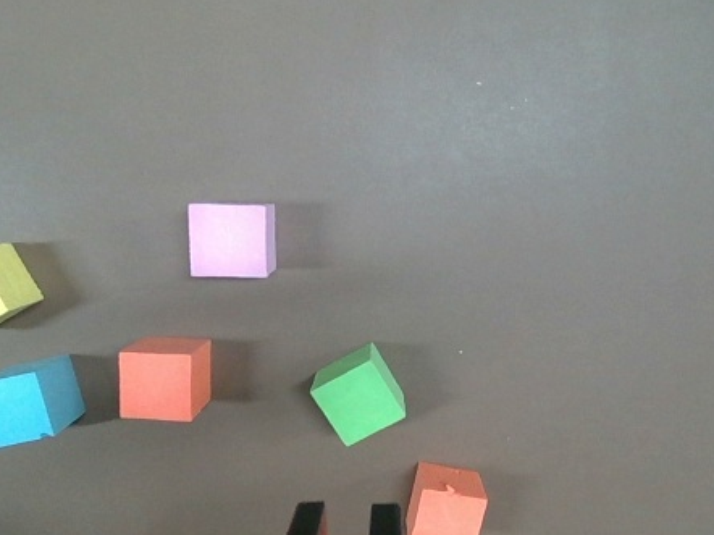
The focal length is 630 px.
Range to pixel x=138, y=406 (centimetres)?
About 53.7 centimetres.

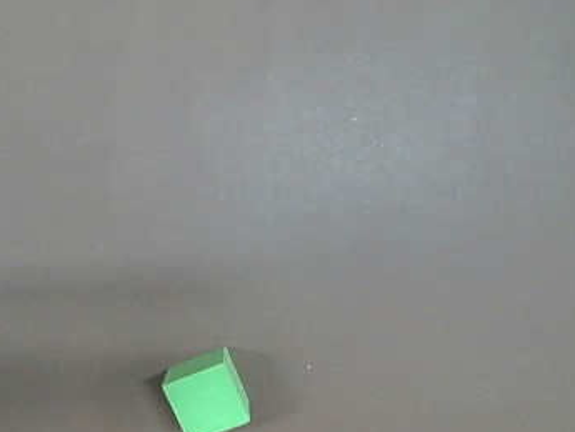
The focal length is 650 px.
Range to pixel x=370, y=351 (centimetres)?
About 63.1 centimetres.

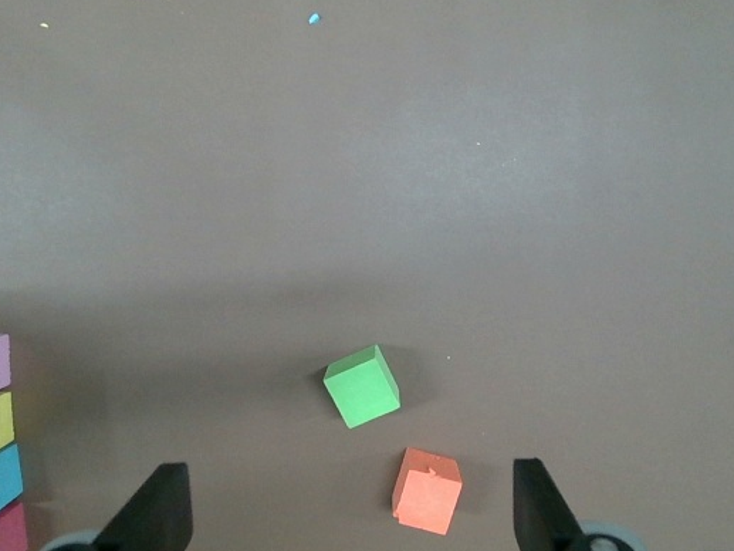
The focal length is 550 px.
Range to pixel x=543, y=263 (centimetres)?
About 61.0 centimetres.

